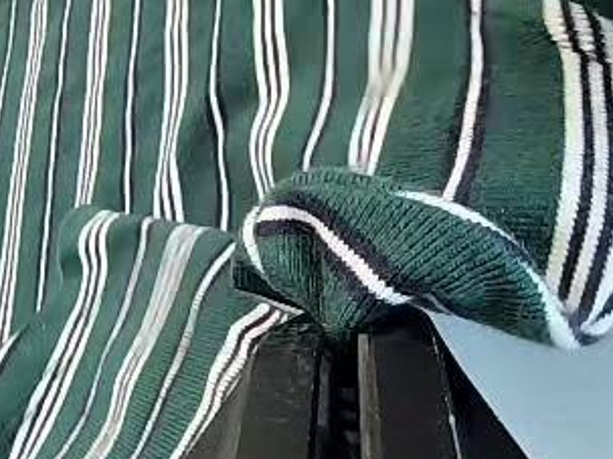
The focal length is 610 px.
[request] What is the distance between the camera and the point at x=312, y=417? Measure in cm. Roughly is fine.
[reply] 7 centimetres
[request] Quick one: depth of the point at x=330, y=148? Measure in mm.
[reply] 147 millimetres
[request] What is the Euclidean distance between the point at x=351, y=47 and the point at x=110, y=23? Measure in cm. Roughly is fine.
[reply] 13 centimetres
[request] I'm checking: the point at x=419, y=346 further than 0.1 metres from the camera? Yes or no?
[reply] No
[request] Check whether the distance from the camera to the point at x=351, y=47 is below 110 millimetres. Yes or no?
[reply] No
